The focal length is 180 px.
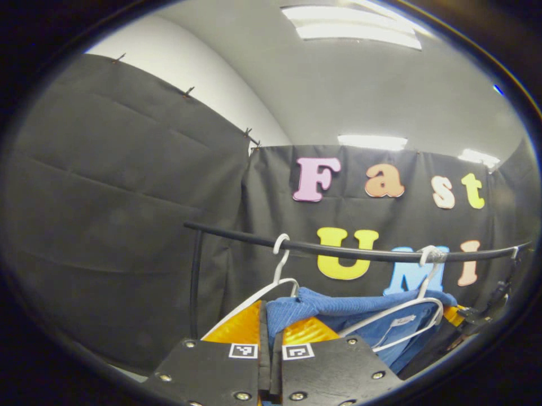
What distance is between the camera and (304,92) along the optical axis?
74.87 inches

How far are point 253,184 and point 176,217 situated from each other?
20.66 inches

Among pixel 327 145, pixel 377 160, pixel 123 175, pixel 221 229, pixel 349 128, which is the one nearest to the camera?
pixel 221 229

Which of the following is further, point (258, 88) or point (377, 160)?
point (258, 88)

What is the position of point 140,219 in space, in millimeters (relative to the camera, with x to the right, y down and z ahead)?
(-552, 75, 614)

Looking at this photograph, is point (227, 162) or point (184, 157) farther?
point (227, 162)

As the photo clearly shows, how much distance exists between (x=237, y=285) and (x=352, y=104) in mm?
2606

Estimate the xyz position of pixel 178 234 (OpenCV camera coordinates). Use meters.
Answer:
(-0.442, 0.169, 0.771)

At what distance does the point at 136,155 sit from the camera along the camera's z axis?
0.61 metres

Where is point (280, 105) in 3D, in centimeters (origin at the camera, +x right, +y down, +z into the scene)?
(14.1, -158.1, 221.2)

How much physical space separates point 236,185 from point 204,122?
1.706 feet

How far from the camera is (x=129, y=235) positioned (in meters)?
0.56

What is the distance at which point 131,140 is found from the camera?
1.928 feet

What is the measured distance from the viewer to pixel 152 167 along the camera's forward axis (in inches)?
27.10

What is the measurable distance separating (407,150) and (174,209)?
1.40 metres

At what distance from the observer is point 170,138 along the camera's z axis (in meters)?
0.78

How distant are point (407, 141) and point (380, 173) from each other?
2.22 meters

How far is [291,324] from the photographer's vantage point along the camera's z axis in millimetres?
85

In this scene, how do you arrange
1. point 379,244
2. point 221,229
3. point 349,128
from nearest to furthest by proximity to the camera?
point 221,229
point 379,244
point 349,128

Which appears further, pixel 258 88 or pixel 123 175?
pixel 258 88

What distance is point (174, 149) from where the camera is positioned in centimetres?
79.9

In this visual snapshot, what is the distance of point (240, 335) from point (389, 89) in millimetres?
2607

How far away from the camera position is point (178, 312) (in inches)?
25.73
